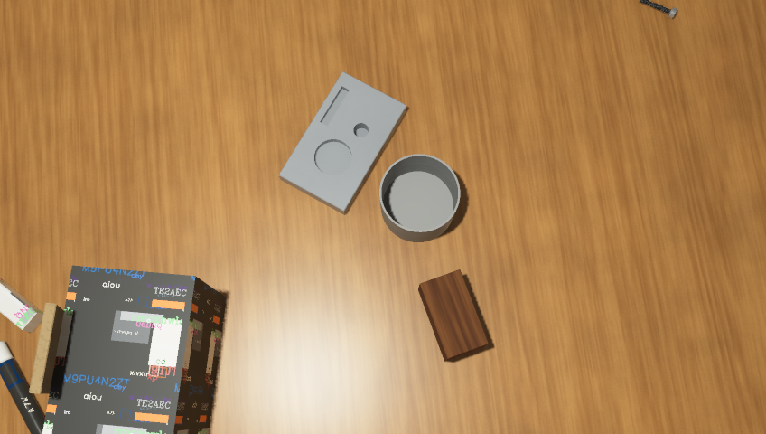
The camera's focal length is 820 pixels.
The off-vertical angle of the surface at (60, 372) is 90°.
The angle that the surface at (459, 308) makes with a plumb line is 90°.
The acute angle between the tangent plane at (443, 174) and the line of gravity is 1°.
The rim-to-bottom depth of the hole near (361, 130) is 1.0 cm.
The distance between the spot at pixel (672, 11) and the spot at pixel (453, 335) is 27.4 cm.
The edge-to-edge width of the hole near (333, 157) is 2.5 cm.
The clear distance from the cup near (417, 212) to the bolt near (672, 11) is 18.9 cm.
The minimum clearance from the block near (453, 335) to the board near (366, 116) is 6.9 cm.
